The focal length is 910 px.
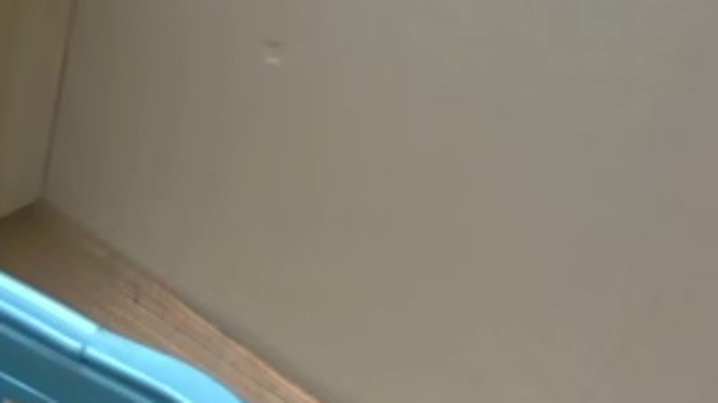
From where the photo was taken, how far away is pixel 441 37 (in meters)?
0.566

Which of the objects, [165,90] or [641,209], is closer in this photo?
[641,209]

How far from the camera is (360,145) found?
0.631 meters

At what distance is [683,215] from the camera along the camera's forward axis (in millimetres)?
542

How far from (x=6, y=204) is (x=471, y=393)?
0.421 metres

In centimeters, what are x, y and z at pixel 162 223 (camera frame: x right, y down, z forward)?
(-16.8, 1.9, 75.9)

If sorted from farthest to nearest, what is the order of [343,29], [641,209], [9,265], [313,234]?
[9,265]
[313,234]
[343,29]
[641,209]

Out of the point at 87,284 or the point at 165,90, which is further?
the point at 87,284

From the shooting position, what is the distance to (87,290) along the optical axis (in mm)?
751

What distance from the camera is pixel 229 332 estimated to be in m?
0.771

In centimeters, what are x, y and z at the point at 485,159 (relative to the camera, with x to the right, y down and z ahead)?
(7.9, -2.8, 58.9)

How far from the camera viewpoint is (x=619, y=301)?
1.921ft

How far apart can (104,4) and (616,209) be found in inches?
16.09

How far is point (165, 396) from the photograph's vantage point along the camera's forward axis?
1.083 ft

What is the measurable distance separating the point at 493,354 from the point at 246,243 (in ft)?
0.683

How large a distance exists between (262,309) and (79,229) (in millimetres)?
196

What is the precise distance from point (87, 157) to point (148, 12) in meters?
0.164

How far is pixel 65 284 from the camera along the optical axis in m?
0.749

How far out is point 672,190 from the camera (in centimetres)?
53.8

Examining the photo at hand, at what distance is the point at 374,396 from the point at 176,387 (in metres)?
0.404

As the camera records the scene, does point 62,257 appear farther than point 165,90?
Yes

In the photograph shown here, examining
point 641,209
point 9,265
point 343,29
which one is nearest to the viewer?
point 641,209

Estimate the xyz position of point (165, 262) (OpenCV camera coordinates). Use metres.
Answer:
(-0.169, 0.053, 0.777)
